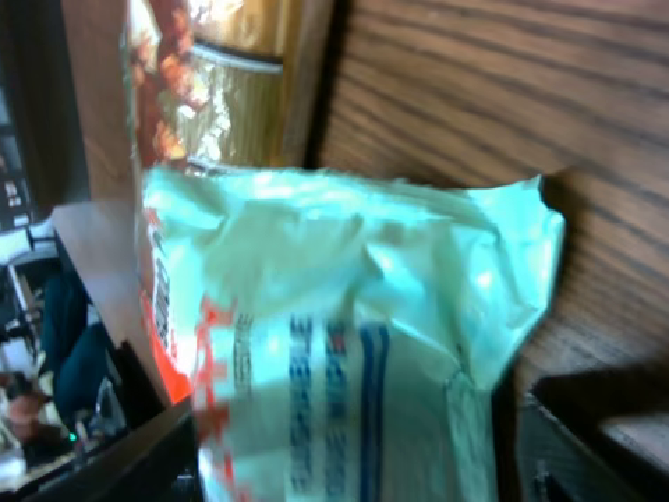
Teleop question: on the wrist feed, do I drive up or down to aim at the packet at column 361, row 287? Format: JSON
Answer: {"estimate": "up"}
Find the depth of the packet at column 361, row 287. [mm] Format: JSON
Answer: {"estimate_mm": 78}
Which way, and how far, should the hand shift sideways to be centered on the packet at column 361, row 287? [mm] Format: JSON Count right as positive.
Answer: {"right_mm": -1}
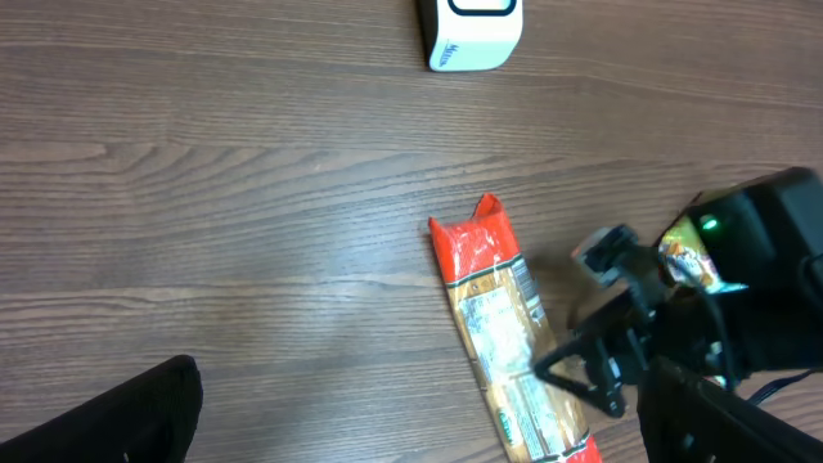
Find the depth of the packet at column 498, row 313. [mm] Format: JSON
Answer: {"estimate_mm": 399}
Which way, and how far, should the hand shift sideways to be centered on the packet at column 498, row 313? [mm] Format: JSON Positive means right.
Answer: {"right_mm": 81}
